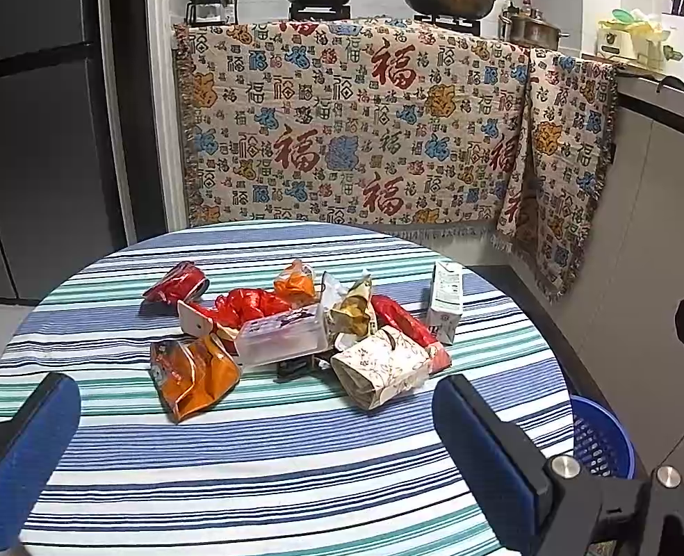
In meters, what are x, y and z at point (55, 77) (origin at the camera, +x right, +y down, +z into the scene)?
(-0.723, -0.522, 0.831)

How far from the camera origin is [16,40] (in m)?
0.75

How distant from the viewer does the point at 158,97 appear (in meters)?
0.92

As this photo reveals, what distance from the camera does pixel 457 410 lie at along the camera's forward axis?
4.27 inches

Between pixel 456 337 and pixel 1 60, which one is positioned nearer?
pixel 456 337

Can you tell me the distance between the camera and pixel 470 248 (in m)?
1.39

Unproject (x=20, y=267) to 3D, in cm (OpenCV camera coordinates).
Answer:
(-104.5, -1.9, 111.4)

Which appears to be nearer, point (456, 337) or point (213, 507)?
point (213, 507)

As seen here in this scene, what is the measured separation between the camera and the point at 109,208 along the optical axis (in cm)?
105.6

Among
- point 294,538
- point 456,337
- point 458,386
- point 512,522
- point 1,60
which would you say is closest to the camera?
point 512,522

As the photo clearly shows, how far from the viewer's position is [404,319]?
0.51 metres

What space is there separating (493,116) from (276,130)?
2.054ft

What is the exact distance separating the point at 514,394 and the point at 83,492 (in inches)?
17.56

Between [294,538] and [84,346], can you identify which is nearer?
[294,538]

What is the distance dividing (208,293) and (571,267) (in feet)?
3.15

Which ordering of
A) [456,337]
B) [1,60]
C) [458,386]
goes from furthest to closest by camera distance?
[1,60], [456,337], [458,386]

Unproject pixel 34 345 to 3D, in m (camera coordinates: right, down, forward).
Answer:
(-0.363, 0.089, 0.412)

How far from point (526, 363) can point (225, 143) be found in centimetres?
90.6

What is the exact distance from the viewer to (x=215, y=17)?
3.303ft

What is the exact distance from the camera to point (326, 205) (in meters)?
1.20

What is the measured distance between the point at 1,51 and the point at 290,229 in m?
0.96

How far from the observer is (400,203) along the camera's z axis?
123.2 centimetres

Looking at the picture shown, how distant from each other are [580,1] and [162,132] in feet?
4.66
